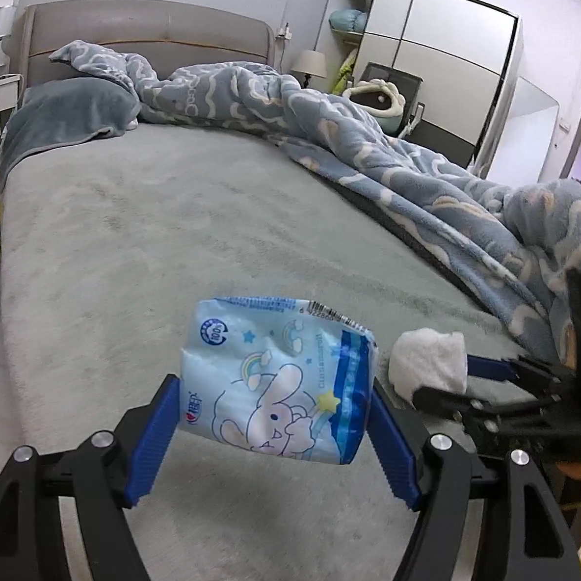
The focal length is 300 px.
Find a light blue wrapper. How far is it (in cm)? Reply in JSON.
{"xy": [278, 380], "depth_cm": 11.1}
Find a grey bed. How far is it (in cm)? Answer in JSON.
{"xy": [175, 213], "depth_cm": 34.8}
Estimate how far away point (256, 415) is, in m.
0.11
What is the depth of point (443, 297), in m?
0.33
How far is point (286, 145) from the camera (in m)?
0.66
